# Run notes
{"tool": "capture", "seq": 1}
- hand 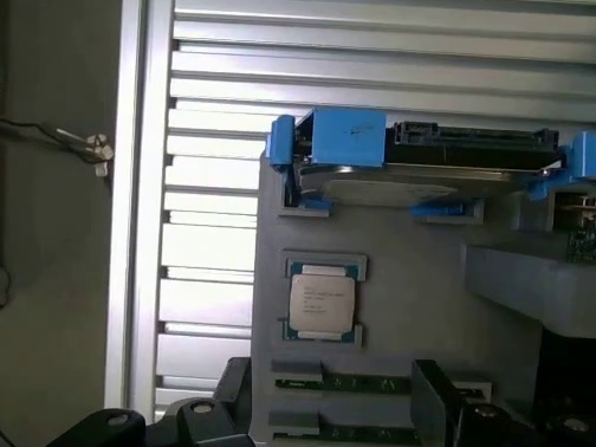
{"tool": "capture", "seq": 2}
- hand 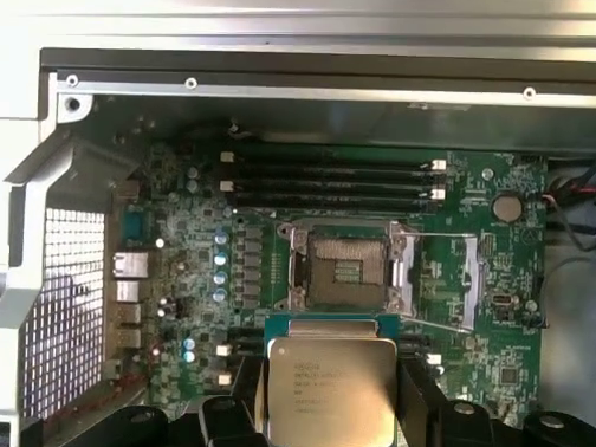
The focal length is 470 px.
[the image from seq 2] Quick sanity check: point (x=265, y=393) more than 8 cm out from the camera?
Yes

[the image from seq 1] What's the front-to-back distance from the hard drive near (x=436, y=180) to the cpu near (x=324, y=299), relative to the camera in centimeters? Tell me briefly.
The cpu near (x=324, y=299) sits 12.2 cm further back.

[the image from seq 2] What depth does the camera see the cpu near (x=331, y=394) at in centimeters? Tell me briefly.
Roughly 13.9 cm.

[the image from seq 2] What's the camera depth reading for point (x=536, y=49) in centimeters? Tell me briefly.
It's roughly 35.2 cm from the lens.

